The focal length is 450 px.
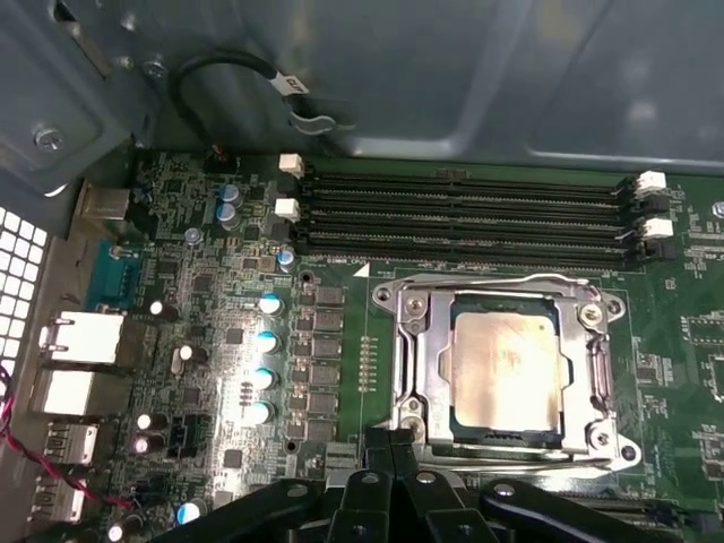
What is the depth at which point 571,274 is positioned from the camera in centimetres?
18.5

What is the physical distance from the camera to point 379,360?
0.578 ft

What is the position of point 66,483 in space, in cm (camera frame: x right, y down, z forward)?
(-9.9, 7.0, 15.0)

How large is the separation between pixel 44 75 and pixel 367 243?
118 mm

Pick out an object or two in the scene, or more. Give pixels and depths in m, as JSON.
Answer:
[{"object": "cpu cover", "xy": [498, 291], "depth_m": 0.179}, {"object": "grey case wall", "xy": [454, 68], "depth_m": 0.151}]

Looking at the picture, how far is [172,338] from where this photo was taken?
179 mm

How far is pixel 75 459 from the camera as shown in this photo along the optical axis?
0.15 m

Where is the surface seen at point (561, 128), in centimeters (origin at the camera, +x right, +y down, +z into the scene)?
(8.0, -5.9, 17.6)

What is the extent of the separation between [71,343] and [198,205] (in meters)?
0.07

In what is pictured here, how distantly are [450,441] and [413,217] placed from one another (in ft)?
0.30

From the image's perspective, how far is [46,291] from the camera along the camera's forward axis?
151 mm

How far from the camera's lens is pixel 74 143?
0.442 feet

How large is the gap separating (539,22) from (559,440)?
14.1 centimetres

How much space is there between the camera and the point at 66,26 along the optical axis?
0.12 metres

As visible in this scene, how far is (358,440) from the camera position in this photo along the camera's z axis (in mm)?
168

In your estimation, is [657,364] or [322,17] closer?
[322,17]

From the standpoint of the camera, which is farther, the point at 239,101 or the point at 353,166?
the point at 353,166
